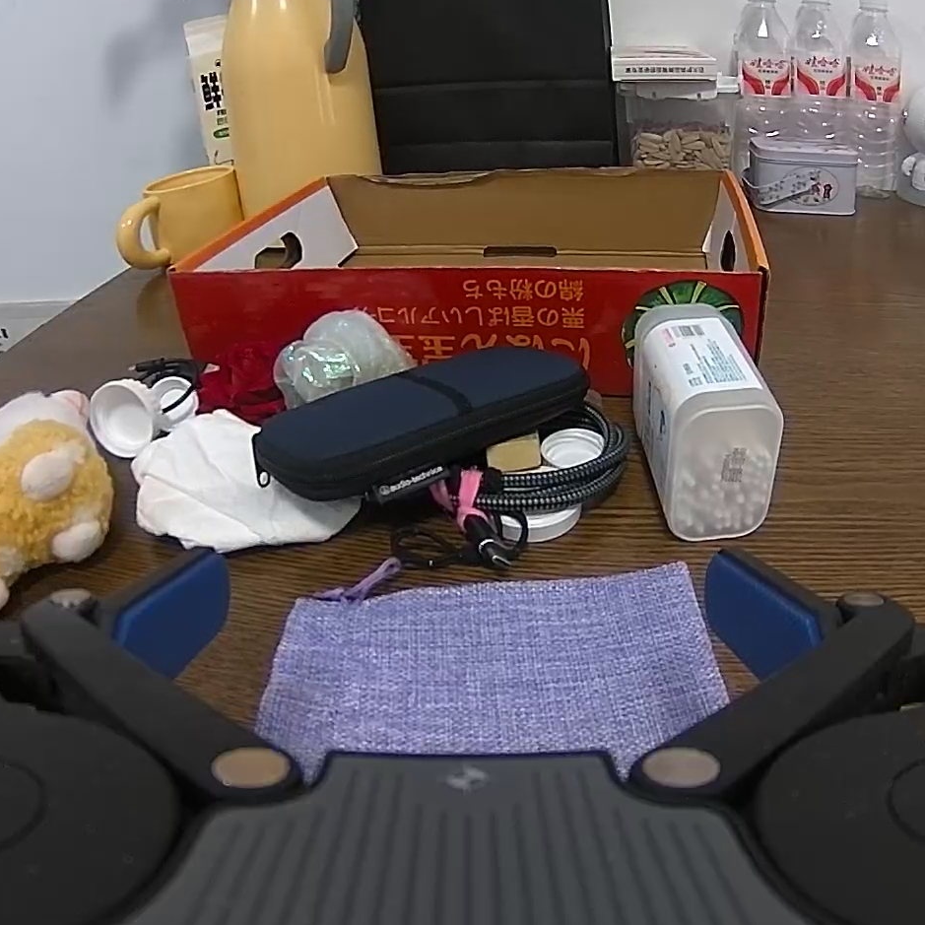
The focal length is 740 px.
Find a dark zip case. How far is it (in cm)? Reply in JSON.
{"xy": [420, 424], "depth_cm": 27.9}
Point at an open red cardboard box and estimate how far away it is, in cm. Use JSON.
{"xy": [469, 300], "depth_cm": 36.4}
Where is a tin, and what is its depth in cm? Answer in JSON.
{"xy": [804, 177], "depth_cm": 63.6}
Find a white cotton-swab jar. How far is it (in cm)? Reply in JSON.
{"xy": [705, 419], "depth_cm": 24.7}
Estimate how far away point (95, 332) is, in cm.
53.7
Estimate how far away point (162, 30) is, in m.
0.86
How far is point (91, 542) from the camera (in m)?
0.28
